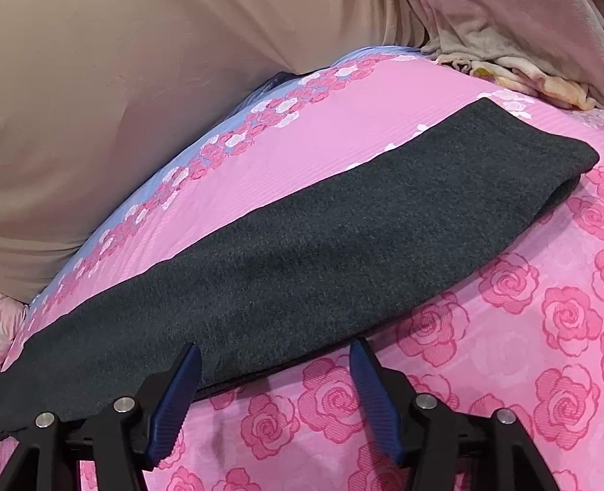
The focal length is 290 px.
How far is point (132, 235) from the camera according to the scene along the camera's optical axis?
1.280 feet

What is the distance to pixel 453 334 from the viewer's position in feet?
0.361

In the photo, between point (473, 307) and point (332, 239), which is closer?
point (473, 307)

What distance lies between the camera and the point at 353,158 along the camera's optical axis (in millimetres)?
235

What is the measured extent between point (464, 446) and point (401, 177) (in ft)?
0.511

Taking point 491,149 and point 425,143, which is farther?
point 425,143

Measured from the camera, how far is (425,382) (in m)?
0.102

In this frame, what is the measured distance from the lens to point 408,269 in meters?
0.133

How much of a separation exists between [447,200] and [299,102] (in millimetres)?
315

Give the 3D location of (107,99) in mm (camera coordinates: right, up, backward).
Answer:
(-311, 251, -364)

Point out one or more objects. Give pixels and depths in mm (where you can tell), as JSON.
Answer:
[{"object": "dark grey pants", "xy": [301, 268], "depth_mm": 157}, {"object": "pink rose bedsheet", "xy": [515, 364], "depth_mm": 86}, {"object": "pinkish blanket", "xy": [539, 29]}, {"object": "beige duvet", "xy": [61, 100], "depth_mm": 318}]

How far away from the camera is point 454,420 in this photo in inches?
2.48

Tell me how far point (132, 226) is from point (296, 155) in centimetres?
30.4

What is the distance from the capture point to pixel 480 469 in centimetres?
5.0

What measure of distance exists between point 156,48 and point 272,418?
508 mm

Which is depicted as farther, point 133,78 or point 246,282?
point 133,78

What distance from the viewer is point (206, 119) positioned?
1.670ft

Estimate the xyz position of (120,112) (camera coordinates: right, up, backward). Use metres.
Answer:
(-0.299, 0.234, -0.392)
